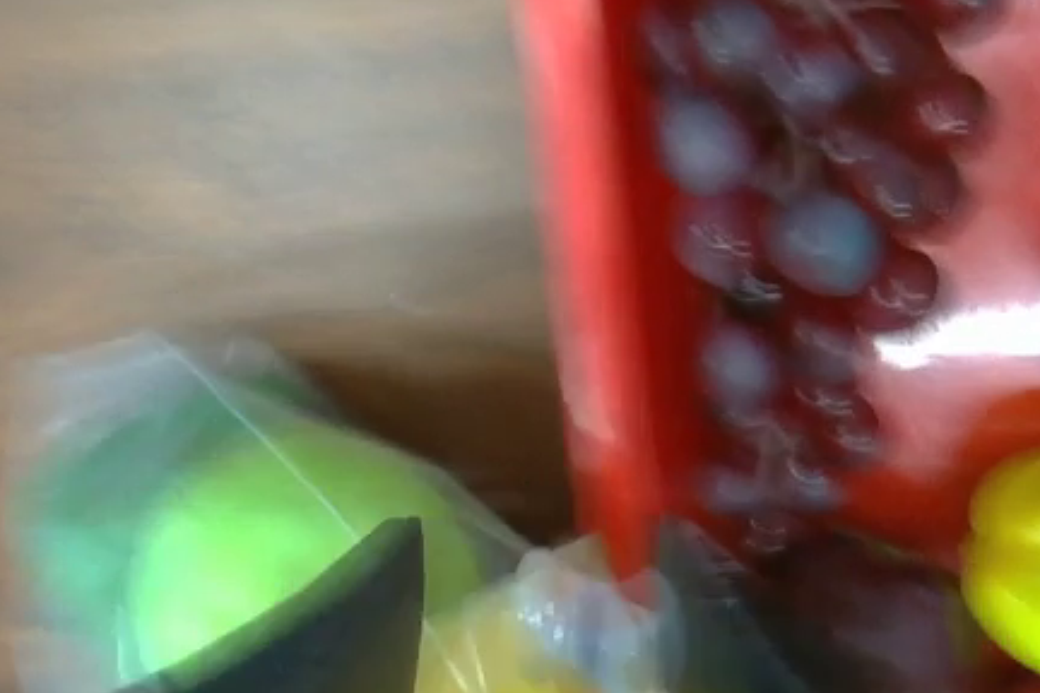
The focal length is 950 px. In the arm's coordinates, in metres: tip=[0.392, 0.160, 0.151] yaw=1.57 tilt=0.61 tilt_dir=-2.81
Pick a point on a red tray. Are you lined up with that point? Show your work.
Red tray: at (1024, 362)
Going straight down, the gripper lands at: (595, 433)
Gap right in the image: about 0.101 m
Gap up in the image: about 0.002 m
Image right, in the arm's axes = (cos(yaw), sin(yaw)) = (cos(1.57), sin(1.57)) = (0.001, 1.000)
Image up, in the arm's axes = (-sin(yaw), cos(yaw)) = (-1.000, 0.001)
Move = gap right * image right + gap up * image up = 0.101 * (0.001, 1.000) + 0.002 * (-1.000, 0.001) = (-0.002, 0.101) m
New position = tip + move = (0.392, 0.160) + (-0.002, 0.101) = (0.390, 0.261) m
Length of the move = sqrt((-0.002)^2 + 0.101^2) = 0.101 m
Lined up (within 0.02 m)? 0.101 >= 0.02, so no
